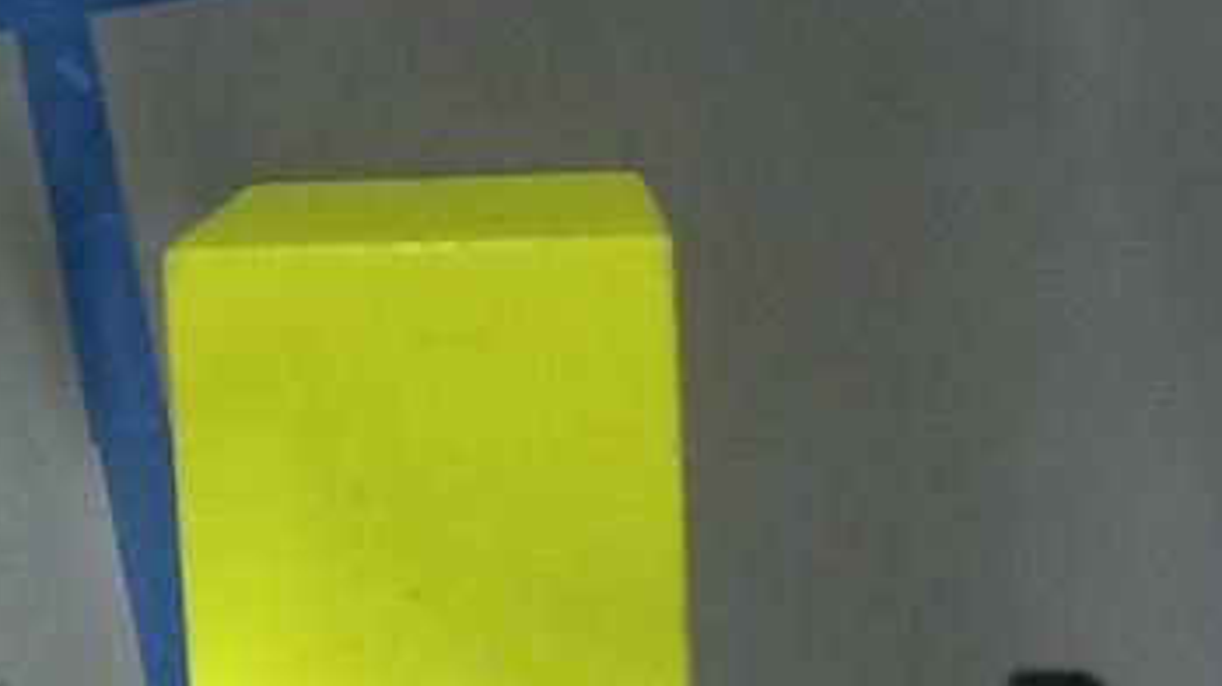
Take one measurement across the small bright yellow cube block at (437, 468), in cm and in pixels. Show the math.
Actual span ~ 4.9 cm
Edge pixels: (179, 477), (679, 460)
Span in pixels = sqrt((679 - 179)**2 + (477 - 460)**2) = 500 px
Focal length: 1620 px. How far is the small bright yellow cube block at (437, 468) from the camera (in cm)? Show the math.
Depth = focal length * actual span / span in pixels = 1620 * 4.9 / 500 = 15.9 cm
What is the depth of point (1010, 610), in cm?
20.2
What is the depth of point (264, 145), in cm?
20.5
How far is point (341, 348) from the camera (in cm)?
15.7
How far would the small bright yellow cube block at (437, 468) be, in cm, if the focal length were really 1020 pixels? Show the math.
Depth = focal length * actual span / span in pixels = 1020 * 4.9 / 500 = 10.0 cm
